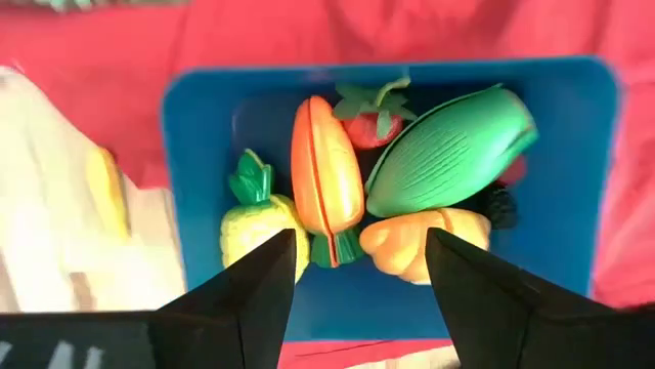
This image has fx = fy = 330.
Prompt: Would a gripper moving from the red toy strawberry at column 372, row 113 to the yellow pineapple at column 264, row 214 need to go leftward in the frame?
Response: Yes

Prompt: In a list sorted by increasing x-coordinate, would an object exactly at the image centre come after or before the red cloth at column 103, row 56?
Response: After

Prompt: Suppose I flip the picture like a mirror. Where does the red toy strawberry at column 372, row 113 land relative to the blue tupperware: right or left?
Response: Left

